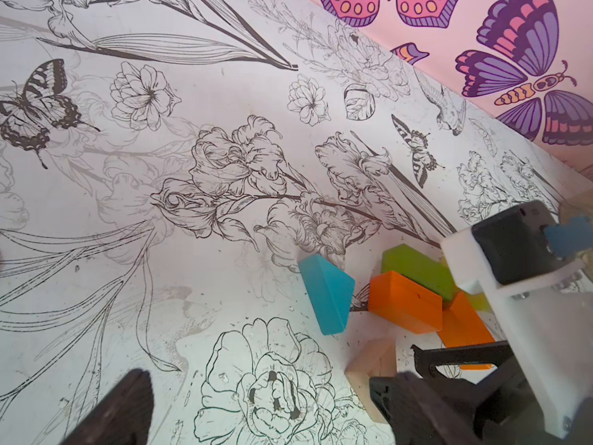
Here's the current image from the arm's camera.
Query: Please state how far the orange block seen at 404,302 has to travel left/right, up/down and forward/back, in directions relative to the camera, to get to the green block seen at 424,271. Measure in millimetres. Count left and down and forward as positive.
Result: -30, -20, 28
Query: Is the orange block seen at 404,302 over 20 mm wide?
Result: yes
